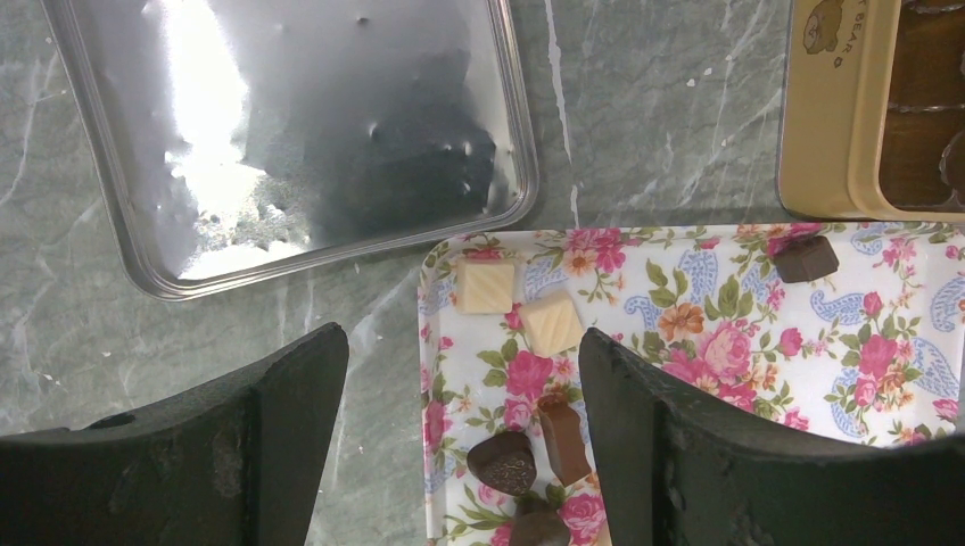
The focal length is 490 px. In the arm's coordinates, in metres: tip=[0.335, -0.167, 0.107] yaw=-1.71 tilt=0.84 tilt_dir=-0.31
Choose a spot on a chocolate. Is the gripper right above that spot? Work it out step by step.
Chocolate: at (501, 463)
Where the gripper would land: (435, 301)
Offset right in the picture ≈ 0.031 m
Offset up in the picture ≈ -0.078 m
Picture right, in the arm's axes = (cos(yaw), sin(yaw)) = (cos(-1.71), sin(-1.71)) = (-0.139, -0.990)
Picture up, in the arm's axes = (-sin(yaw), cos(yaw)) = (0.990, -0.139)
Move = offset right × picture right + offset up × picture up = 0.031 × (-0.139, -0.990) + (-0.078) × (0.990, -0.139) = (-0.082, -0.020) m
Goal = tip + move = (0.335, -0.167) + (-0.082, -0.020) = (0.253, -0.187) m
Length of the move = √((-0.082)² + (-0.020)²) = 0.084 m
Lined up (within 0.02 m)? 0.084 ≥ 0.02, so no
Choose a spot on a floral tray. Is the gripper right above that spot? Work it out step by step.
Floral tray: at (829, 353)
Where the gripper would land: (435, 301)
Offset right in the picture ≈ 0.218 m
Offset up in the picture ≈ -0.031 m
Picture right, in the arm's axes = (cos(yaw), sin(yaw)) = (cos(-1.71), sin(-1.71)) = (-0.139, -0.990)
Picture up, in the arm's axes = (-sin(yaw), cos(yaw)) = (0.990, -0.139)
Move = offset right × picture right + offset up × picture up = 0.218 × (-0.139, -0.990) + (-0.031) × (0.990, -0.139) = (-0.061, -0.212) m
Goal = tip + move = (0.335, -0.167) + (-0.061, -0.212) = (0.274, -0.379) m
Length of the move = √((-0.061)² + (-0.212)²) = 0.221 m
Lined up (within 0.02 m)? 0.221 ≥ 0.02, so no
